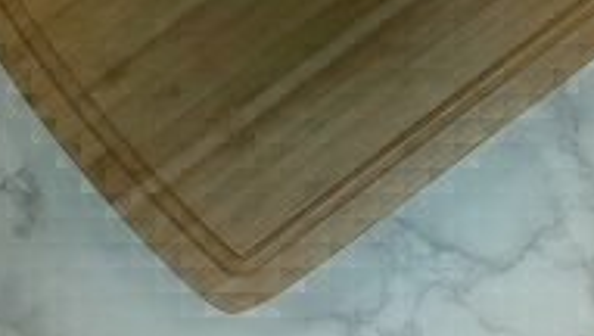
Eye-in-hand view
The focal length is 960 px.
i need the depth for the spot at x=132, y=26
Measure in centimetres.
43 centimetres
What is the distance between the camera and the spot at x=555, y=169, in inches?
17 inches
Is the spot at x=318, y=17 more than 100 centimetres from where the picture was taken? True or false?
False
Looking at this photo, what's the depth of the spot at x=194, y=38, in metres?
0.43 metres
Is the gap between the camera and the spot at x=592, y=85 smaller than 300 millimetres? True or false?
False
